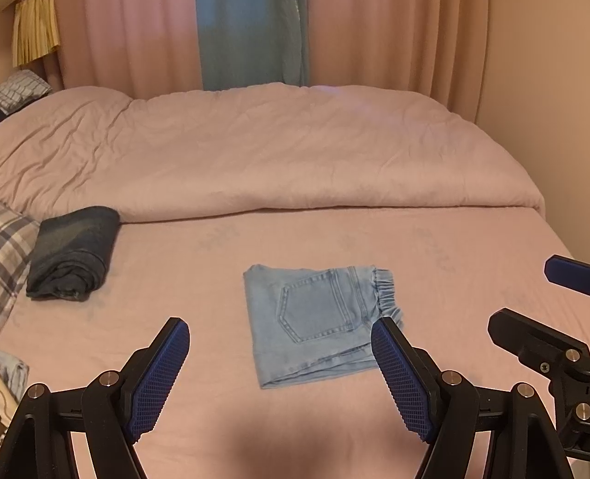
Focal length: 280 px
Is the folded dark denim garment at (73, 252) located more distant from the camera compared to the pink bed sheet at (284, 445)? Yes.
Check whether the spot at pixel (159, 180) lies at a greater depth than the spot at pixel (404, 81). No.
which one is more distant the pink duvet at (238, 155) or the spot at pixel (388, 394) The pink duvet at (238, 155).
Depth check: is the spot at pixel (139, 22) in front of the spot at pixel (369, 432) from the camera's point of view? No.
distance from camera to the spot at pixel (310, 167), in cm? 62.3 cm.
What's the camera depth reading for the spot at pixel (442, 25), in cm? 95.3 cm.
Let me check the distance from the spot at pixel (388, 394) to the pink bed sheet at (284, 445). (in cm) 15.5 cm.
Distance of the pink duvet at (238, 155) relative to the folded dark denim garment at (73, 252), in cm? 44.2 cm.
